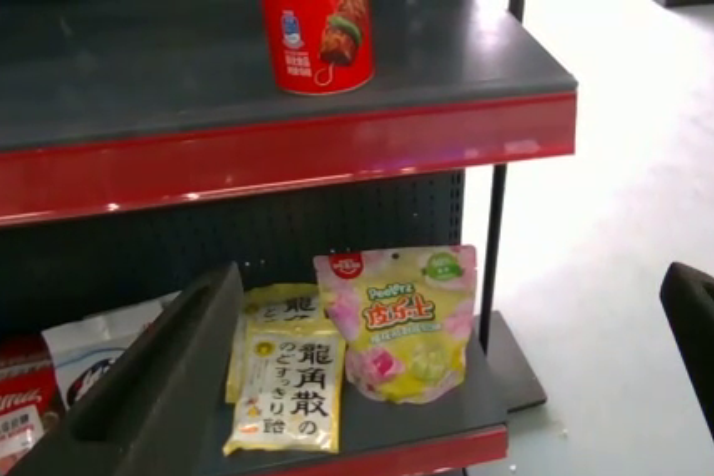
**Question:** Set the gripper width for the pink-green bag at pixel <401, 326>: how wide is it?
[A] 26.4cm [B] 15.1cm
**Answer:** [B]

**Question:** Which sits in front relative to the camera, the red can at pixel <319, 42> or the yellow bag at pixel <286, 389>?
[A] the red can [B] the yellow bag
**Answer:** [A]

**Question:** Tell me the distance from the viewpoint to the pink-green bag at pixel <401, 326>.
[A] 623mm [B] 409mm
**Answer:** [A]

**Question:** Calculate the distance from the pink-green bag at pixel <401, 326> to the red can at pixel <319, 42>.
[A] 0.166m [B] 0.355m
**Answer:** [B]

